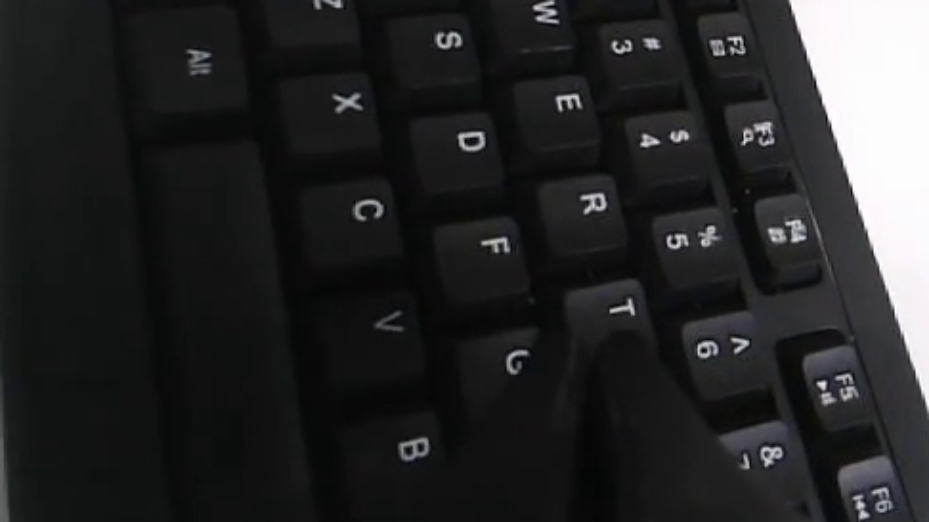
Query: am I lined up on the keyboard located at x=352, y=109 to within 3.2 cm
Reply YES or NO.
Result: NO.
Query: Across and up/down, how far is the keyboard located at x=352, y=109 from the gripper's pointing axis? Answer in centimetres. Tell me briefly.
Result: It's 3.8 cm left and 3.0 cm up.
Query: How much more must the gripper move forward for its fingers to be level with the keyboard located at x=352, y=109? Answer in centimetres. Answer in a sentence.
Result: The axial distance from the jaws to the keyboard located at x=352, y=109 is 5.1 cm.
